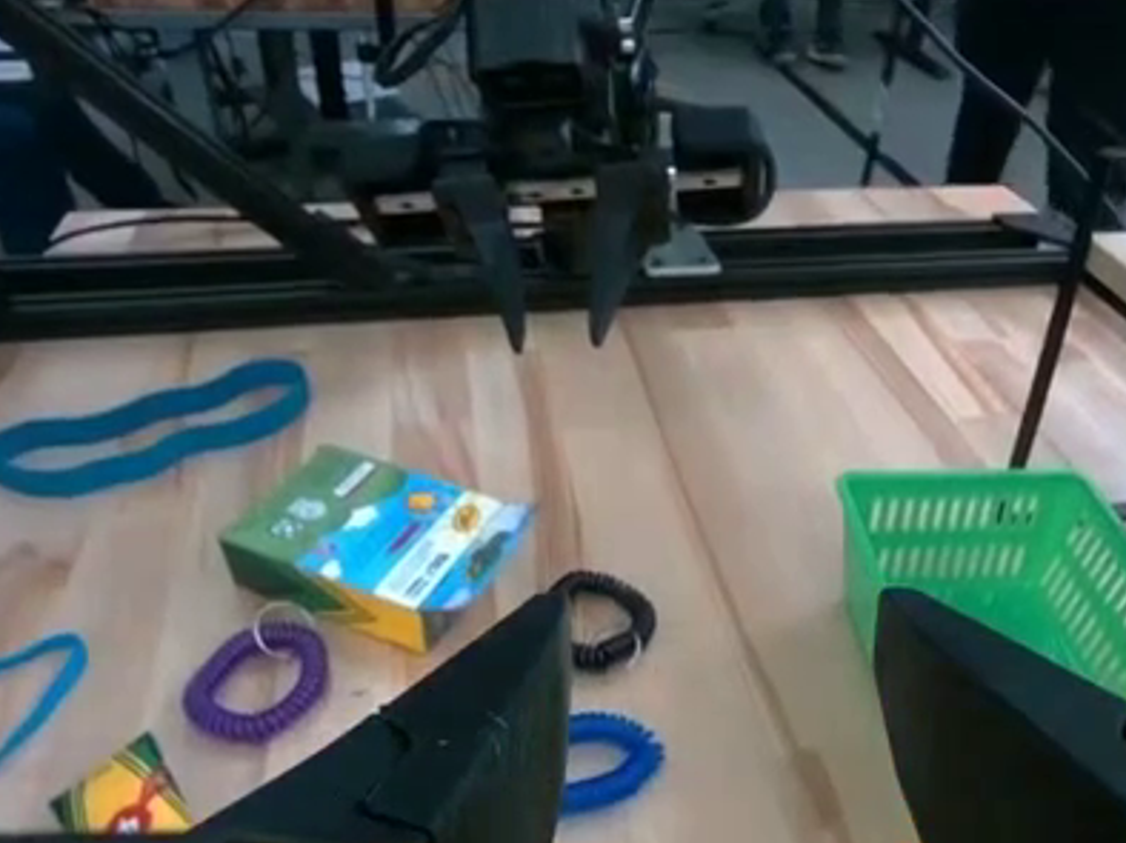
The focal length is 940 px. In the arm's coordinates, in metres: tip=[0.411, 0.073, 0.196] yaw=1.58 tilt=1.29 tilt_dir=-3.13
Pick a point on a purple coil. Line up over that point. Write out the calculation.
Purple coil: at (250, 730)
Going straight down, the gripper lands: below the picture
Error right in the picture: about -0.158 m
Error up in the picture: about 0.137 m
Picture right, in the arm's axes = (cos(yaw), sin(yaw)) = (cos(1.58), sin(1.58)) = (-0.009, 1.000)
Picture up, in the arm's axes = (-sin(yaw), cos(yaw)) = (-1.000, -0.009)
Move = error right * picture right + error up * picture up = -0.158 * (-0.009, 1.000) + 0.137 * (-1.000, -0.009) = (-0.136, -0.159) m
Target = tip + move = (0.411, 0.073) + (-0.136, -0.159) = (0.275, -0.086) m
Length of the move = sqrt((-0.136)^2 + (-0.159)^2) = 0.209 m
Already lined up (within 0.02 m)? 0.209 >= 0.02, so no
